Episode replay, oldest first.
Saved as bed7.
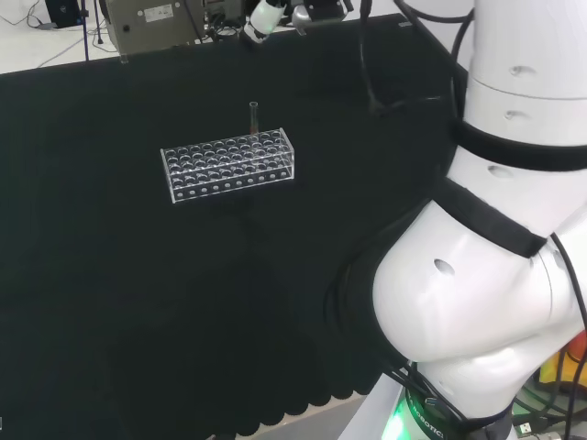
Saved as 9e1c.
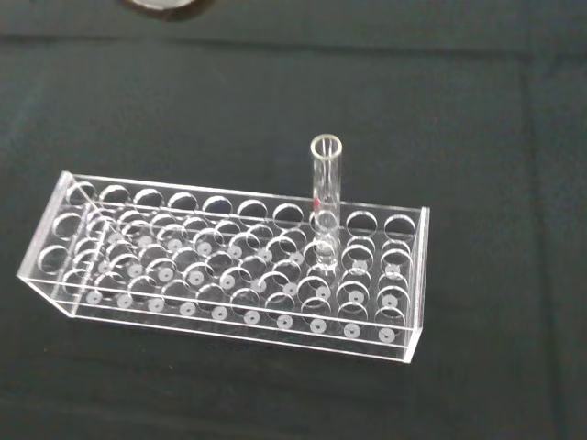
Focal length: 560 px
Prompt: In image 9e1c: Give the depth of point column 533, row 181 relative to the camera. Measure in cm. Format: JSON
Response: {"result_cm": 45.0}

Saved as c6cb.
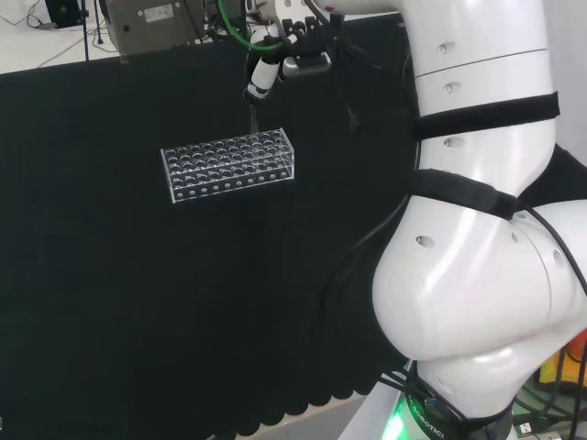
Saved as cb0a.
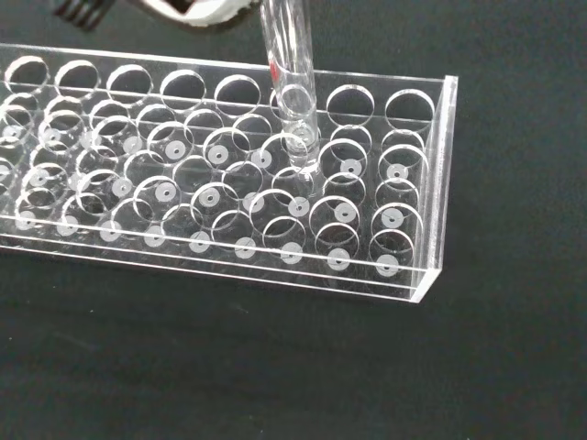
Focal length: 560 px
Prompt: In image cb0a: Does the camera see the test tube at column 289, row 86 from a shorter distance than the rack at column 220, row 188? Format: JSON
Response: {"result": true}

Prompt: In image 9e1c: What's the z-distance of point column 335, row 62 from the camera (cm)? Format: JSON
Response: {"result_cm": 53.0}

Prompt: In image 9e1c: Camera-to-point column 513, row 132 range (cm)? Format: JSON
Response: {"result_cm": 47.5}

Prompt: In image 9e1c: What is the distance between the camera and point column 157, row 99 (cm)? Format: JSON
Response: {"result_cm": 52.2}

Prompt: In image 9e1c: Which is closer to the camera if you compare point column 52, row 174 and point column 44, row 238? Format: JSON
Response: {"result": "point column 44, row 238"}

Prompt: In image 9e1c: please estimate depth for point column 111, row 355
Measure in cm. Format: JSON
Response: {"result_cm": 40.3}

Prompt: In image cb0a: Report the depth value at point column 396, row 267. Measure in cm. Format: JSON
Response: {"result_cm": 27.8}

